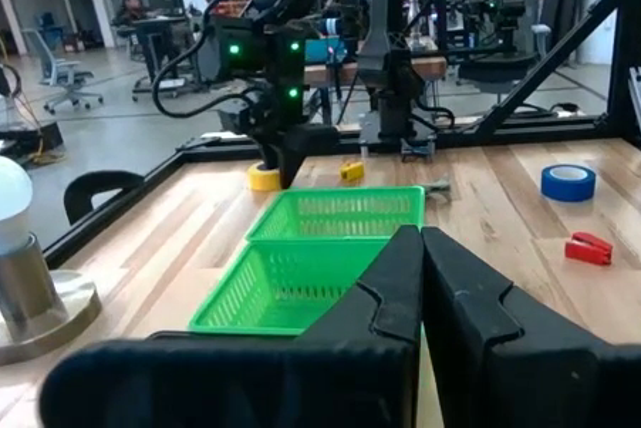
Q1. The gripper tips — how far from the green basket at column 290, row 277? Reply in plain English.
A1. From the end effector fingertips to the green basket at column 290, row 277 it is 0.316 metres.

